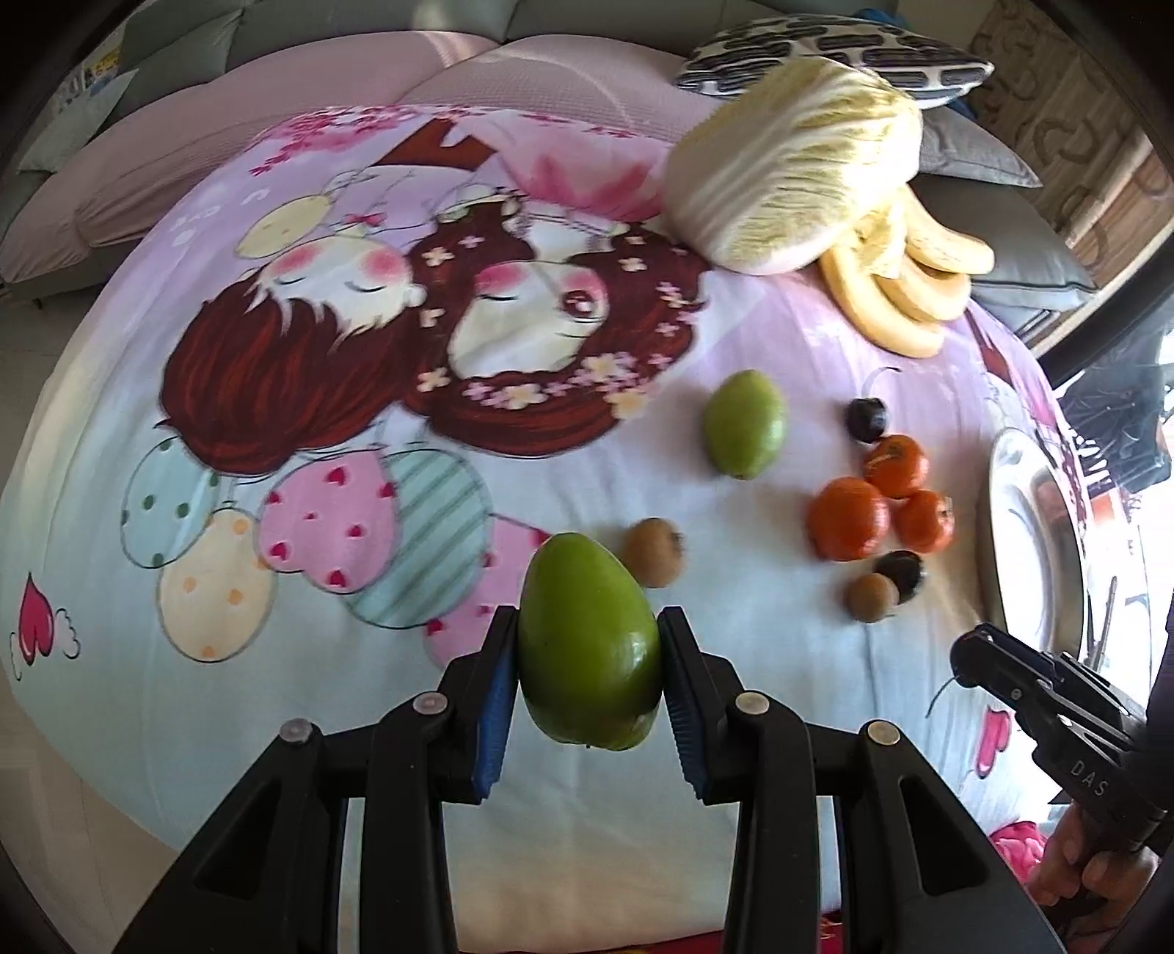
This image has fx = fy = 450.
Ignore everything else; how wide is the green fruit at x=588, y=641? I need it in cm.
3.2 cm

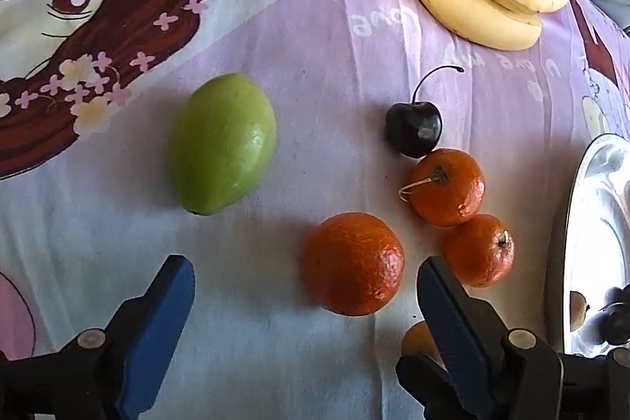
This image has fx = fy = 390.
Ignore everything else; how wide is the large orange at x=352, y=262? I need it in cm.
3.8 cm

